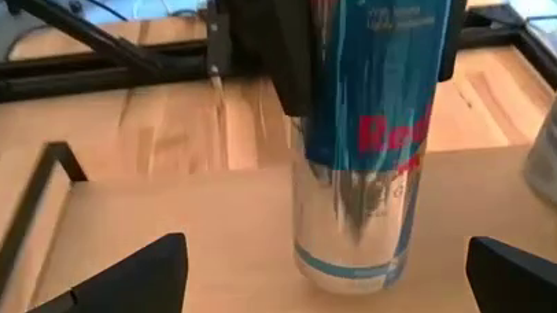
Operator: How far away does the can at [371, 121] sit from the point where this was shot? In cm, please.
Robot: 14.8 cm, roughly.
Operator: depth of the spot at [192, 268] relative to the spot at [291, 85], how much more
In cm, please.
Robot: Approximately 8.5 cm.
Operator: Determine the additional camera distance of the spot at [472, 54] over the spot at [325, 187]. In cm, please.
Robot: 43.6 cm more distance.
